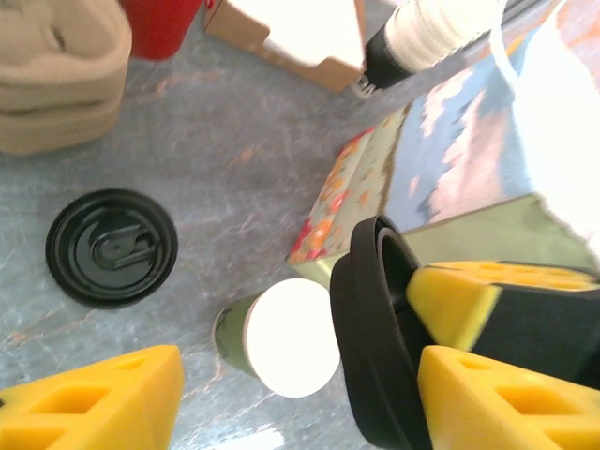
From the round black lid near x=370, y=356 to the patterned green box near x=366, y=187 it is 27.7 centimetres.
From the viewpoint of this photo, the patterned green box near x=366, y=187 is 37.4 centimetres away.
The camera depth at the round black lid near x=370, y=356 is 11.2 centimetres.
In camera coordinates, point x=303, y=284 has a depth of 29.6 centimetres.
The camera sees point x=310, y=431 at a depth of 39.6 centimetres.
Measured from the camera, the closer of point x=355, y=179 and point x=419, y=160 is point x=419, y=160.
